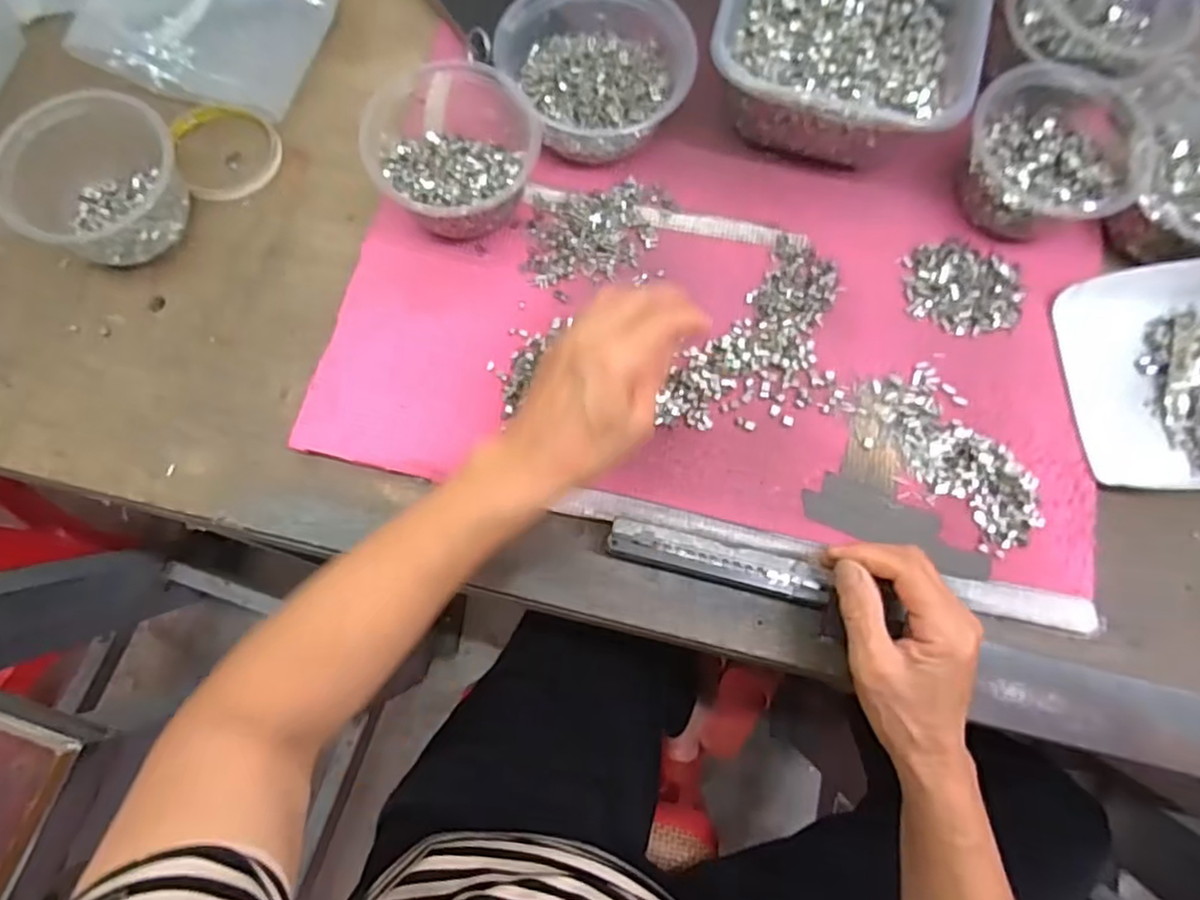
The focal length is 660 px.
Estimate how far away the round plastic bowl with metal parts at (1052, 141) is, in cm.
46.1
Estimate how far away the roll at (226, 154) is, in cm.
50.0
